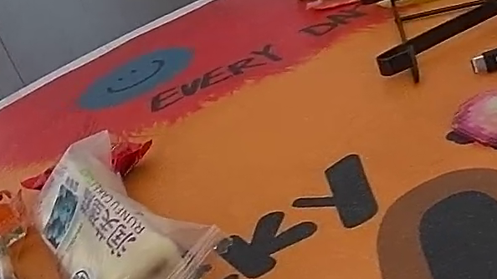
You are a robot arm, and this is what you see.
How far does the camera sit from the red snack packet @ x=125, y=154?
about 32.7 cm

